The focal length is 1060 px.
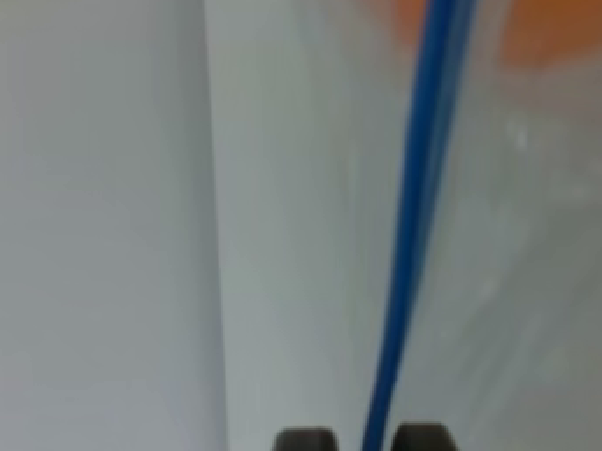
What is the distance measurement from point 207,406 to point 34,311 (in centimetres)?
13.7

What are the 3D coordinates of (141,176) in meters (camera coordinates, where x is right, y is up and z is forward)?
(-0.079, 0.024, 0.534)

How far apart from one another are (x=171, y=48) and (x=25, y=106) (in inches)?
2.89

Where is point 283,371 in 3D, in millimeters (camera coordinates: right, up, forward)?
(-9, -73, 533)

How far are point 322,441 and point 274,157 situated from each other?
1.198ft

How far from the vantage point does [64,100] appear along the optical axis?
496 millimetres

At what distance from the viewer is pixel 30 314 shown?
53.9 cm

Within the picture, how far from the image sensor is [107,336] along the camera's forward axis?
57.1 cm

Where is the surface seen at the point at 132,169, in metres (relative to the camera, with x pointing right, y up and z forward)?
(-0.083, 0.028, 0.530)

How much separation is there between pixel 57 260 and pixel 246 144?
0.376ft

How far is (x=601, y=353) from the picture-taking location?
278 mm

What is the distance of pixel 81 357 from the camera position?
0.57m

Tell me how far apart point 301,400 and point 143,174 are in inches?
5.41

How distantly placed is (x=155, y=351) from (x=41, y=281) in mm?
87

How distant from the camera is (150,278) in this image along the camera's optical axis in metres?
0.57

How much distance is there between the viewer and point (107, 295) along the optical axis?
0.56 meters

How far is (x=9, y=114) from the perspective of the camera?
1.595 feet

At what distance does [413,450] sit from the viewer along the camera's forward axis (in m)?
0.11
